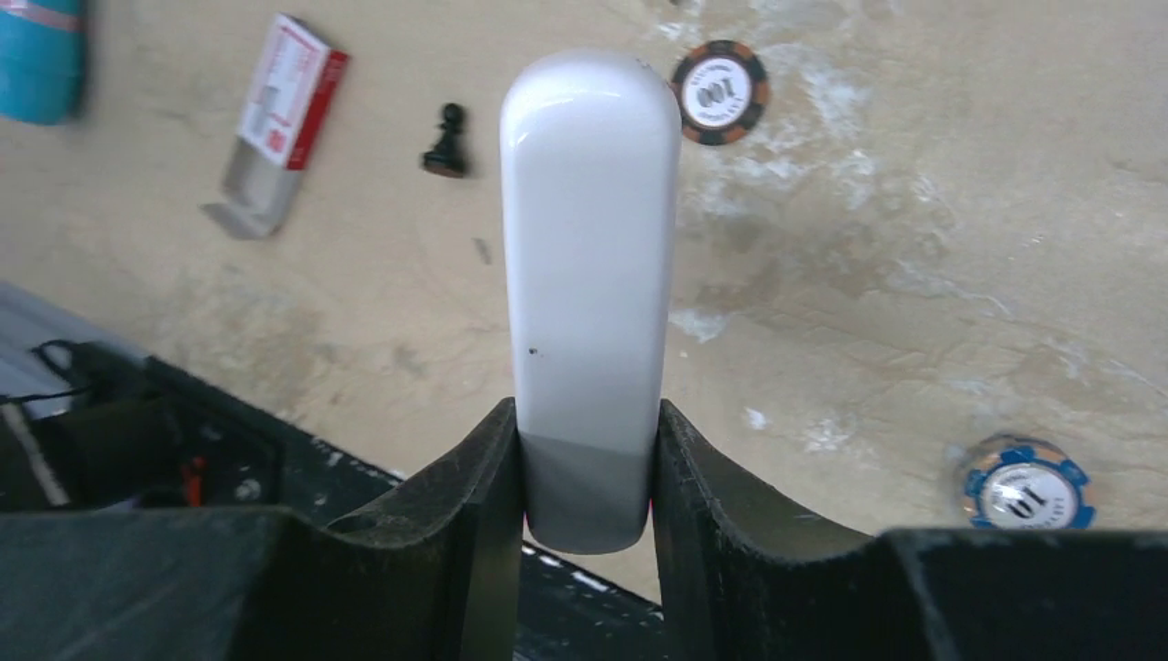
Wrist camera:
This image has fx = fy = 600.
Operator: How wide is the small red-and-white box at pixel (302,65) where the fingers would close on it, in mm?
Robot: roughly 42mm
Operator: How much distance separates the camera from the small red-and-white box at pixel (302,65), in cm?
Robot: roughly 29.6cm
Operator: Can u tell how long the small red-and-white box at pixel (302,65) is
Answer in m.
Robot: roughly 0.117m
